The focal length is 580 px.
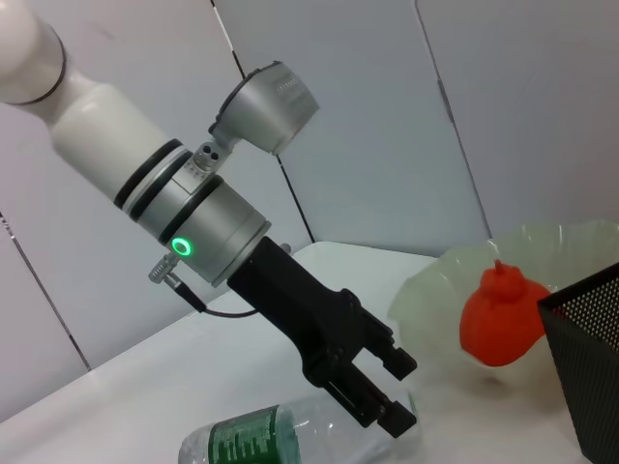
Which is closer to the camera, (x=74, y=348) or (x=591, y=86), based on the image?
(x=591, y=86)

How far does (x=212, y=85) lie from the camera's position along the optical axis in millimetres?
913

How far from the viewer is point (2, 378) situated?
0.828 metres

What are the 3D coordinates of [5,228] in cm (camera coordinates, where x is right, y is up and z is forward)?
(-42.5, 0.7, 80.9)

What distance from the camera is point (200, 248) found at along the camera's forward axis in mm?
372

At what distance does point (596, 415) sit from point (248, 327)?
0.504 metres

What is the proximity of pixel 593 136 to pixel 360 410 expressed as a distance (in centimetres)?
30.0

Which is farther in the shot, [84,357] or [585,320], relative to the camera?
[84,357]

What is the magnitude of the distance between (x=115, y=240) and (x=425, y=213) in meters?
0.459

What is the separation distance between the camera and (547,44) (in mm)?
488

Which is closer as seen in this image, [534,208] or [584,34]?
[584,34]

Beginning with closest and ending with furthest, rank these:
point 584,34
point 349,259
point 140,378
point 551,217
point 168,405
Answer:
point 584,34 → point 551,217 → point 168,405 → point 140,378 → point 349,259

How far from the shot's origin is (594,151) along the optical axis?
0.499 m

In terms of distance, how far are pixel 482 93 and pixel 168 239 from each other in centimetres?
34.9

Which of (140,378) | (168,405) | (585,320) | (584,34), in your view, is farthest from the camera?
(140,378)

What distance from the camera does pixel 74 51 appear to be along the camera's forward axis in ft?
2.672

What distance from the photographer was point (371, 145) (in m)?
0.753

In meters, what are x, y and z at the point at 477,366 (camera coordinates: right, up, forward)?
(0.119, -0.098, 0.433)

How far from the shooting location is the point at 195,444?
44.2 cm

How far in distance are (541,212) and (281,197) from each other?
501 millimetres

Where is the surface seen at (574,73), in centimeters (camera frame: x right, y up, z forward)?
(21.0, 13.0, 48.2)

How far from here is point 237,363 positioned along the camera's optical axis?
0.678 metres

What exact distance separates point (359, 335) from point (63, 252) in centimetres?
59.9
